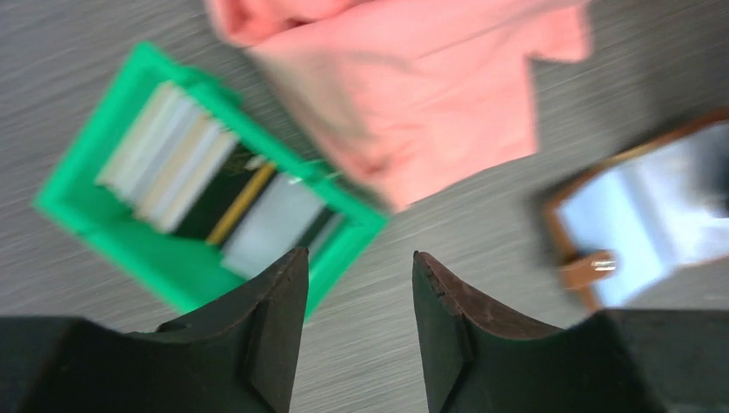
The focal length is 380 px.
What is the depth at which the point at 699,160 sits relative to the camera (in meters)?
0.268

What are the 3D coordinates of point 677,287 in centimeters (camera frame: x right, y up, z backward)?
(25.1, -6.5, -29.7)

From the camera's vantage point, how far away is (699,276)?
0.969 ft

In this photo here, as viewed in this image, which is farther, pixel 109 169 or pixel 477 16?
pixel 109 169

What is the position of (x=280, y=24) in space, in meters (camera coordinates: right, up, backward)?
(-0.053, 0.114, -0.235)

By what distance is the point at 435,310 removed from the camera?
9.8 centimetres

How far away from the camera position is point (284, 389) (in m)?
0.105

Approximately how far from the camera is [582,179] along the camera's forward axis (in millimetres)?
286

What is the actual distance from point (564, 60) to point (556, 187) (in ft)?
0.304

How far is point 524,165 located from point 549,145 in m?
0.024

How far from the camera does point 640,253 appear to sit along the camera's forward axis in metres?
0.282

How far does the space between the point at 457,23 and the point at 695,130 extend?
0.205 m

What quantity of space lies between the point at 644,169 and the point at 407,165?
0.583 feet

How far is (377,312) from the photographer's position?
308mm

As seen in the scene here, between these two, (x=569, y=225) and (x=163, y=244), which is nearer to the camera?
(x=163, y=244)

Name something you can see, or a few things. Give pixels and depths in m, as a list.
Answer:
- credit cards (183, 167): 0.265 m
- green tray (110, 233): 0.235 m

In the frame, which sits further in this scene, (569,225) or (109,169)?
(569,225)

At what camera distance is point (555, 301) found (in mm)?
302
